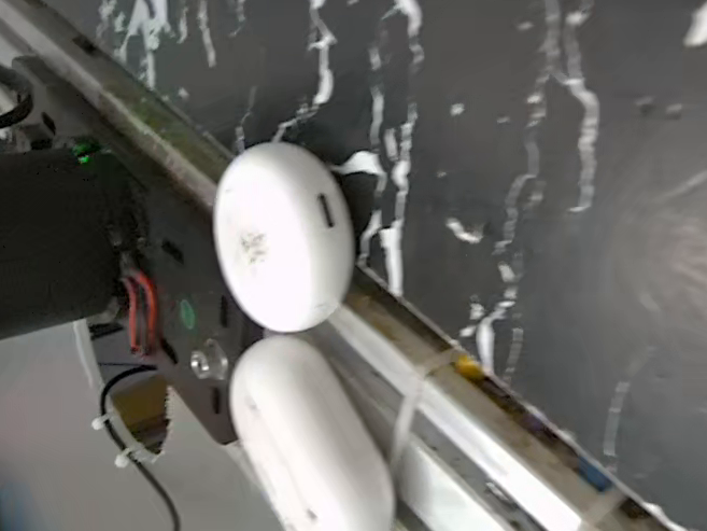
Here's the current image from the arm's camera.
further back: the surface at (296, 269) or the surface at (195, 357): the surface at (195, 357)
measured depth of the surface at (168, 263): 10.7 inches
shallower of the surface at (331, 344) and the surface at (220, 154): the surface at (331, 344)
camera-to-surface at (173, 251) distance: 10.5 inches
